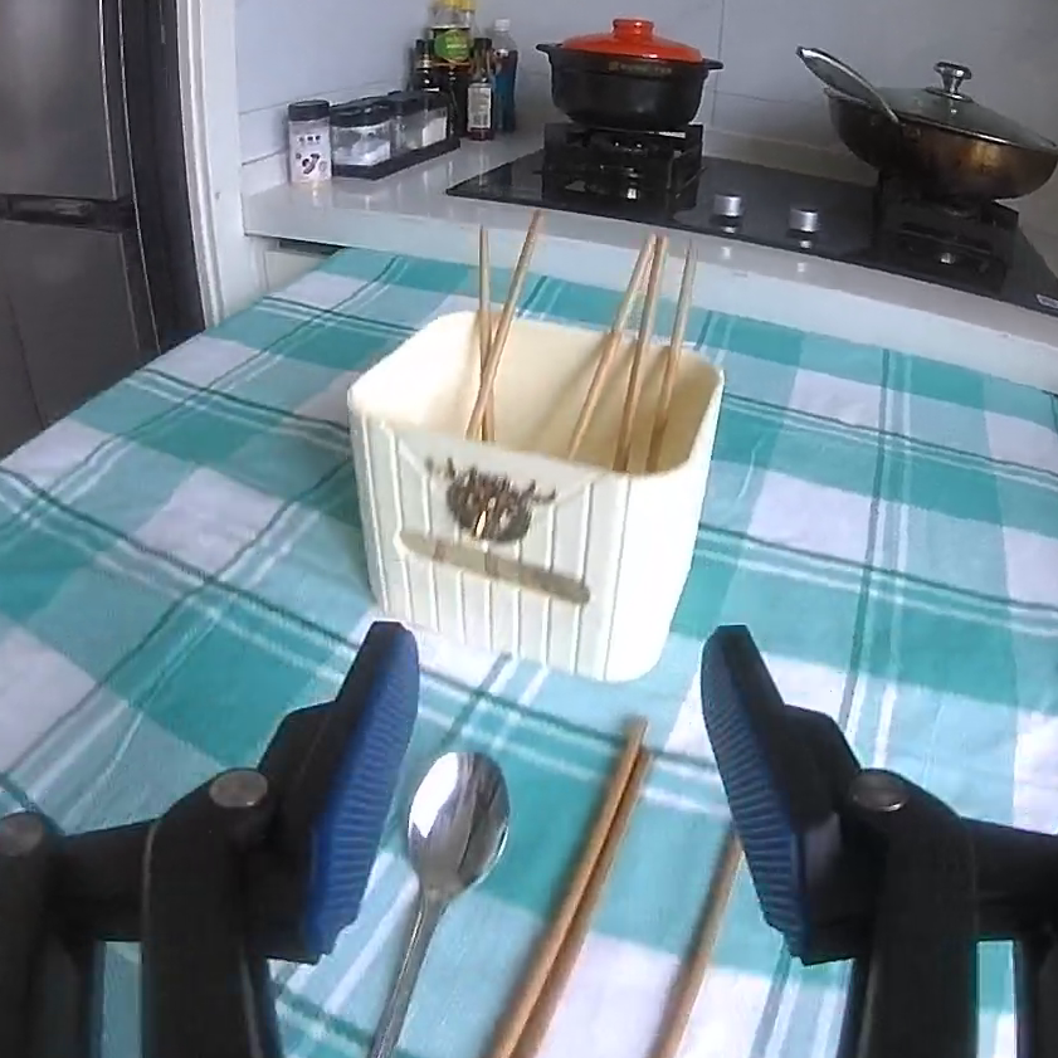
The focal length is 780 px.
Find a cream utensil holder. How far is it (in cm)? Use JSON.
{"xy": [522, 550], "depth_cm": 34.2}
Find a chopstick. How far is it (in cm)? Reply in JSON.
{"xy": [683, 993], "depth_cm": 23.3}
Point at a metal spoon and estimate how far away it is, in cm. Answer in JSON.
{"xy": [459, 810], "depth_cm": 28.6}
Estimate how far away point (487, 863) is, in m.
0.28
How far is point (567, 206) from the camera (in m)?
0.87
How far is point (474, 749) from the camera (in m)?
0.33
